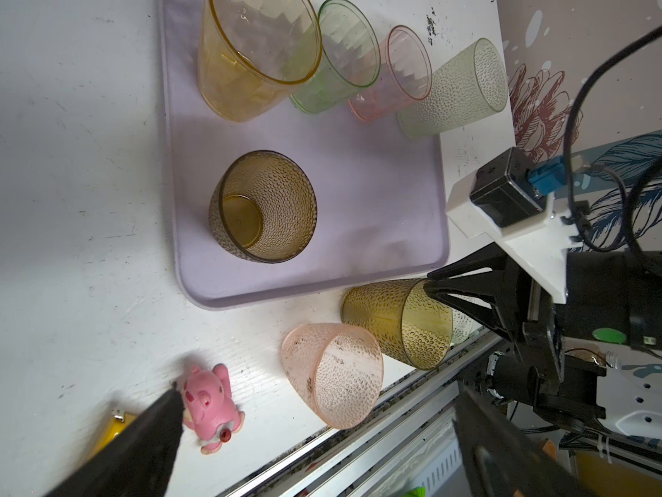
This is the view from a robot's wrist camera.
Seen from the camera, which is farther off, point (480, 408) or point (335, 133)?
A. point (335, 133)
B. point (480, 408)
A.
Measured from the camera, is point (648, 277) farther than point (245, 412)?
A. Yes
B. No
B.
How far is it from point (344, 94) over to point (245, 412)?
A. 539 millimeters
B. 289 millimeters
B.
